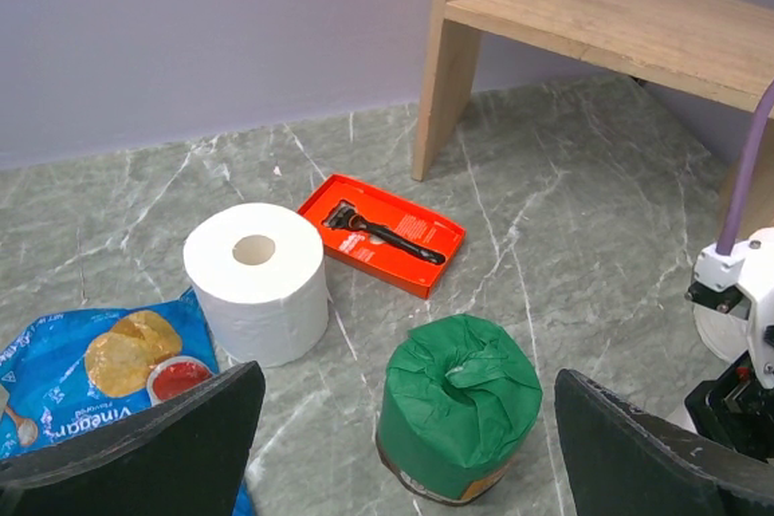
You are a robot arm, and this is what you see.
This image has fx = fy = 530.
Operator: Which way, left or right in the camera's view, would the white paper towel roll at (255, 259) move if kicked on the side turned toward the green canister?
A. left B. right
Robot: A
Operator: If this image were projected onto a thin translucent screen, which side of the white paper towel roll would the green canister seem to be on, left or right, to someone standing behind the screen?
A. right B. left
Robot: B
Operator: Sorting by position in the frame with the highest in the image listed first, which of the white paper towel roll or the green canister comes first?
A. the green canister B. the white paper towel roll
Robot: B
Operator: If your eyes travel up the frame, which of the white paper towel roll or the green canister is the final one they meet?
A. the white paper towel roll B. the green canister
Robot: A
Operator: Where should a text box go to avoid covering the blue chip bag at (75, 373), left or right?
A. right B. left
Robot: A
